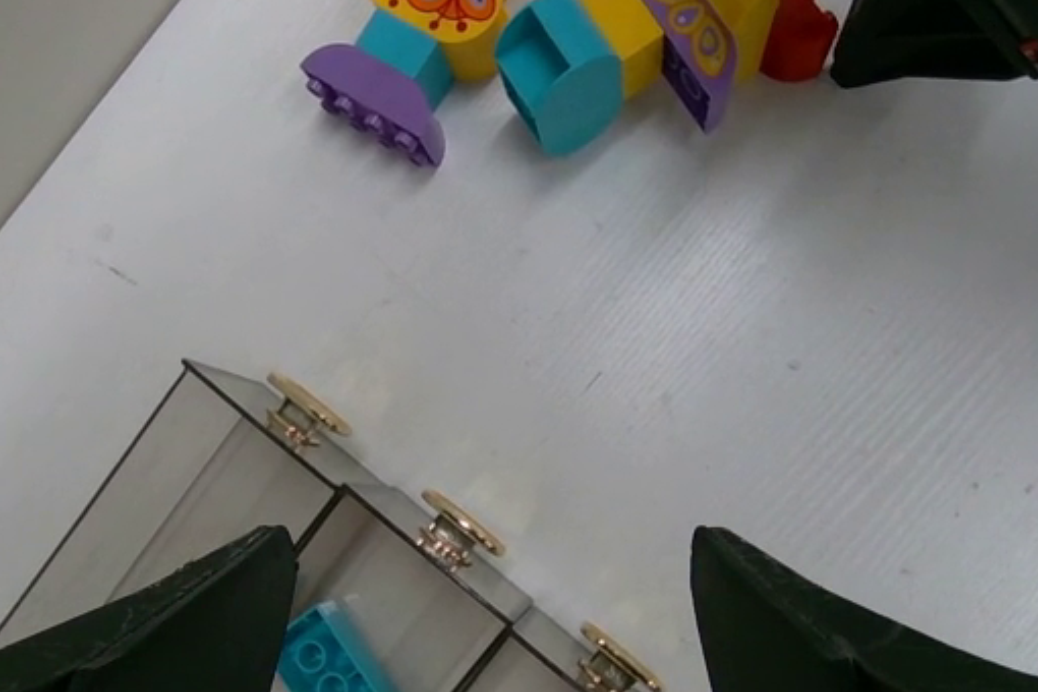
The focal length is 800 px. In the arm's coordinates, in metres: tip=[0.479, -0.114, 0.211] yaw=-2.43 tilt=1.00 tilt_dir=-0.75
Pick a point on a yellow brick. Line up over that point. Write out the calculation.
Yellow brick: at (613, 3)
Where the gripper would land: (582, 541)
Gap right in the picture ≈ 0.022 m
Gap up in the picture ≈ 0.203 m
Picture right, in the arm's axes = (cos(yaw), sin(yaw)) = (cos(-2.43), sin(-2.43)) = (-0.757, -0.653)
Picture up, in the arm's axes = (-sin(yaw), cos(yaw)) = (0.653, -0.757)
Move = gap right * picture right + gap up * picture up = 0.022 * (-0.757, -0.653) + 0.203 * (0.653, -0.757) = (0.116, -0.168) m
New position = tip + move = (0.479, -0.114) + (0.116, -0.168) = (0.595, -0.282) m
Distance to move = sqrt(0.116^2 + (-0.168)^2) = 0.204 m
Lined up before the move (within 0.02 m)? 0.204 >= 0.02, so no
